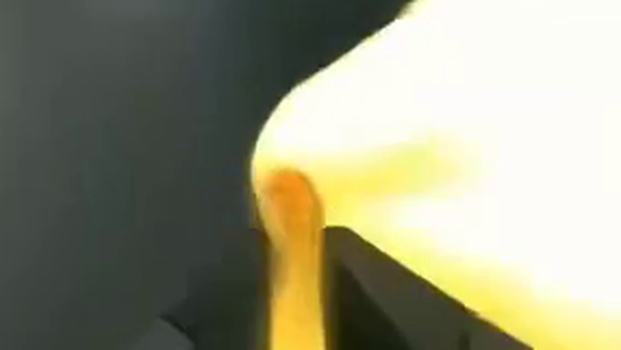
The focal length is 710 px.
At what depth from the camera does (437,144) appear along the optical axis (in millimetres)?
192

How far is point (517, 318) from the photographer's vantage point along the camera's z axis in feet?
0.549

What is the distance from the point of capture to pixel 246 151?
0.679ft

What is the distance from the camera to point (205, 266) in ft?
0.613

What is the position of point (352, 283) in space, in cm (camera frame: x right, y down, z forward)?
(0.5, 1.3, 8.9)

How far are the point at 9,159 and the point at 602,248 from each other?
166 mm

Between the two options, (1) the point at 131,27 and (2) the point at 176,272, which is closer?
(2) the point at 176,272

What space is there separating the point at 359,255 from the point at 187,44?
15.5cm

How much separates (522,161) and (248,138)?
0.076 metres

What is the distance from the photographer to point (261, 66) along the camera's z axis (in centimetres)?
22.6

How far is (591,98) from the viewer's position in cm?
20.2

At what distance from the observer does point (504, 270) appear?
0.570 feet

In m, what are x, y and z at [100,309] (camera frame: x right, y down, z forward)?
(-0.055, 0.035, 0.181)

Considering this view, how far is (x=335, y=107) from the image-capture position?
7.99 inches

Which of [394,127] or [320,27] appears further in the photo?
[320,27]

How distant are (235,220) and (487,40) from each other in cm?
9.3

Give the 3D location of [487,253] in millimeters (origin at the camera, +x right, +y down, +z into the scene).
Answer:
(42, 18, 176)

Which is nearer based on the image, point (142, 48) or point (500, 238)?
point (500, 238)

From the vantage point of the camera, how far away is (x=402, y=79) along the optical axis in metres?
0.210

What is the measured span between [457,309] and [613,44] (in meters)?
0.161
